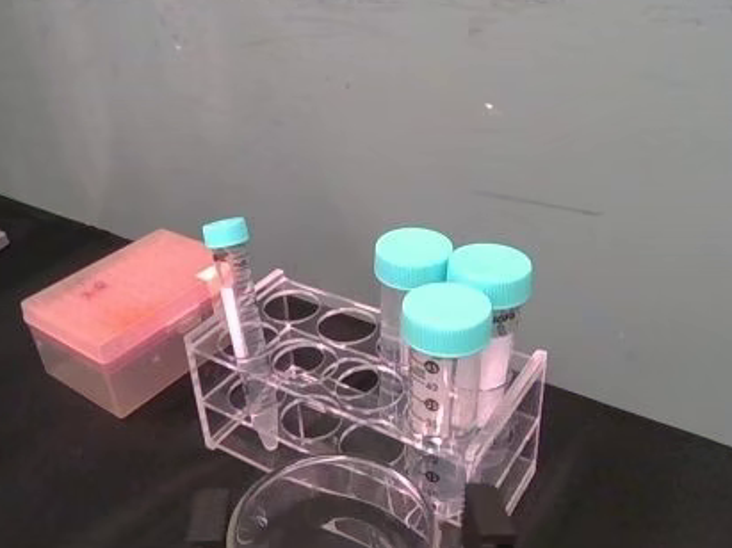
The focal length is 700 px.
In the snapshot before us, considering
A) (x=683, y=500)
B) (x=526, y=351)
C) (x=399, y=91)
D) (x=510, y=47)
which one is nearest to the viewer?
(x=683, y=500)

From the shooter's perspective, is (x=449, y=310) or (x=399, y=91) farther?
(x=399, y=91)

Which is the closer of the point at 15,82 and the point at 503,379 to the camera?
the point at 503,379

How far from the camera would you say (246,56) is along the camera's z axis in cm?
79.5

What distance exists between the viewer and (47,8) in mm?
952

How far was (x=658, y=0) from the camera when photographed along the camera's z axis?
21.77 inches

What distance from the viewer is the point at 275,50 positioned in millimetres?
770

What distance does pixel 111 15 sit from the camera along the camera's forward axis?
34.86 inches

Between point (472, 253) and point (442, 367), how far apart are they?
57 mm

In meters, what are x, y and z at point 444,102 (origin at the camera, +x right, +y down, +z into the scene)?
(0.075, -0.168, 0.690)

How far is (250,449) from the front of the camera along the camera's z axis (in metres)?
0.375

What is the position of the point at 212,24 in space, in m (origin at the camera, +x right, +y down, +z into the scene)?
(-0.179, -0.293, 0.799)

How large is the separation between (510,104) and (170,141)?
49.2 cm

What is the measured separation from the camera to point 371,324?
47.2 cm

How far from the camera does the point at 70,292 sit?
1.378 feet

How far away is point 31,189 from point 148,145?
39.0 centimetres

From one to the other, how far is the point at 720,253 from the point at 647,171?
0.092 m

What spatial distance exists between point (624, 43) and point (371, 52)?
24.0 centimetres

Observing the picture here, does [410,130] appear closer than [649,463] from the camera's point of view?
No

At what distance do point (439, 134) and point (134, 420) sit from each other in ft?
1.435

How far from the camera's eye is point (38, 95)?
1.067 metres

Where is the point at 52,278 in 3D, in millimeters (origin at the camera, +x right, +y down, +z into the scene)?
(-250, 4, 537)

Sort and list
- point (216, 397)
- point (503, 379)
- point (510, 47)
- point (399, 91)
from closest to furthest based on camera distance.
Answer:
point (503, 379) → point (216, 397) → point (510, 47) → point (399, 91)
